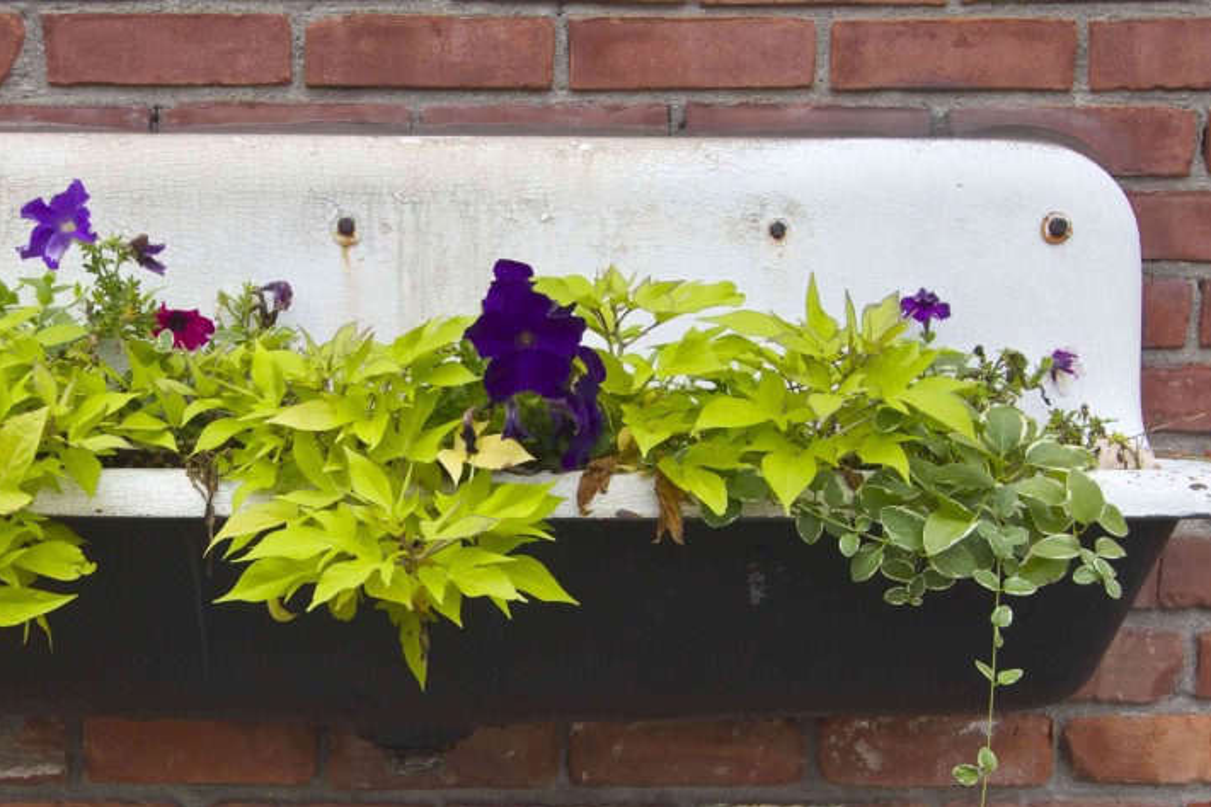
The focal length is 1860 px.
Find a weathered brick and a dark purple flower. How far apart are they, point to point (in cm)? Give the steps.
Weathered brick: at (692, 51), depth: about 151.0 cm
Dark purple flower: at (523, 337), depth: about 118.8 cm
Gap across the image: about 31.5 cm
Depth gap = 151.0 - 118.8 = 32.2 cm
Straight-line distance = sqrt(gap across the image^2 + depth gap^2) = sqrt(31.5^2 + 32.2^2) = 45.0 cm
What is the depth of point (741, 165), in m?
1.47
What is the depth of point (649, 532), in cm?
122.2
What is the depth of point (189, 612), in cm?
124.7
